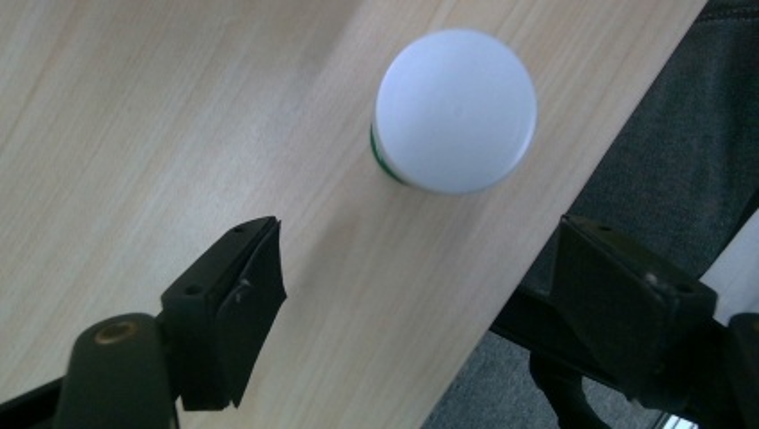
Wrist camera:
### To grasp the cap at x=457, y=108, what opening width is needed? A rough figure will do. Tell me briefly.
The width of the cap at x=457, y=108 is 38mm.

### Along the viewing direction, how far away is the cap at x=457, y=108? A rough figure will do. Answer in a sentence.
By my estimate, the cap at x=457, y=108 is 89mm from the camera.

